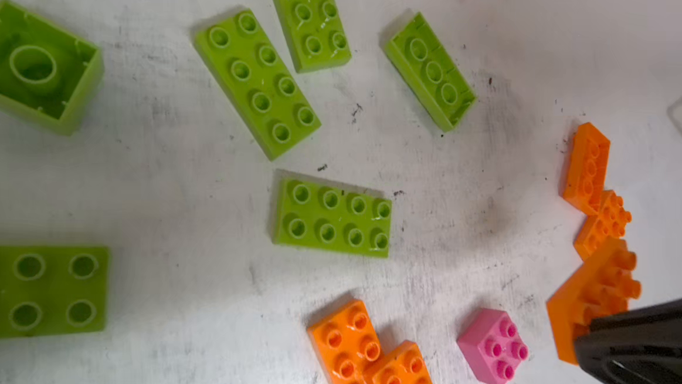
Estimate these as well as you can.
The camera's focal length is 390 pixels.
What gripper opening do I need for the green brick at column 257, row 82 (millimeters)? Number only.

32

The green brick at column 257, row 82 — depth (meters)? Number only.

0.190

